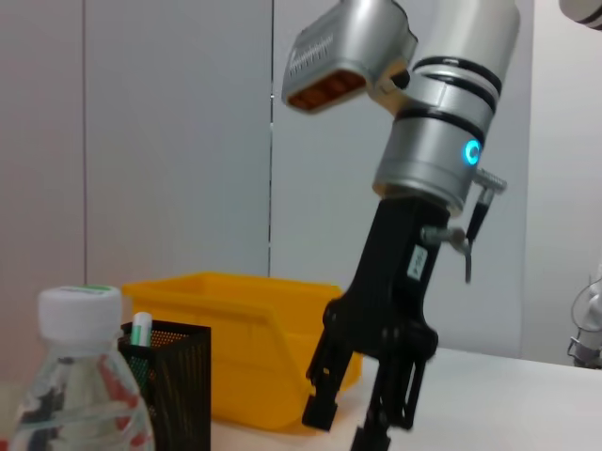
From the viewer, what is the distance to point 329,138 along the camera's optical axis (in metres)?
0.926

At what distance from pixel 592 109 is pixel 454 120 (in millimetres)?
2244

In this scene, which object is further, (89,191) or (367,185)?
(367,185)

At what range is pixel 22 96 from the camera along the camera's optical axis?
21.38 inches

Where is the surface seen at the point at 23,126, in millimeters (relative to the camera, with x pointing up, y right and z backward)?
(96, -255, -546)

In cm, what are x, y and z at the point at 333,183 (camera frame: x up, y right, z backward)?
(7.2, 6.3, -92.8)

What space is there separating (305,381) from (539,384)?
0.351 metres

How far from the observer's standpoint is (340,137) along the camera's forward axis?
919 millimetres

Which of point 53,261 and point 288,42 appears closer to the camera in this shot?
point 53,261

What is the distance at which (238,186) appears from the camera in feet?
2.893

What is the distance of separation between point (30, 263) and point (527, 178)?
650 mm

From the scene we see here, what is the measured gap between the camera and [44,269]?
575 mm

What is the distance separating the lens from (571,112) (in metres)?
2.326

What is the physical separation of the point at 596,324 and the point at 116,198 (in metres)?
1.683

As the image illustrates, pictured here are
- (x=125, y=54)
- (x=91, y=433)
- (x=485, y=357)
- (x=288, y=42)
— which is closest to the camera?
(x=91, y=433)

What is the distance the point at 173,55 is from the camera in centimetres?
73.1

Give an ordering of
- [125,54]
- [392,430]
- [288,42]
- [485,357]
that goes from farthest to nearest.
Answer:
[288,42] → [485,357] → [125,54] → [392,430]

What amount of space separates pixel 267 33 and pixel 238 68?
114mm

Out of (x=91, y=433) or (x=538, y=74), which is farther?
(x=538, y=74)

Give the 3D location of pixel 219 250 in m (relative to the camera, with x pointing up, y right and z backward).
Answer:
(-0.033, -0.111, -0.843)

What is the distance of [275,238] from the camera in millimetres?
971

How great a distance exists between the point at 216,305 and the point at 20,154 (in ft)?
0.767

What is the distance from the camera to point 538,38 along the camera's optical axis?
236.7cm
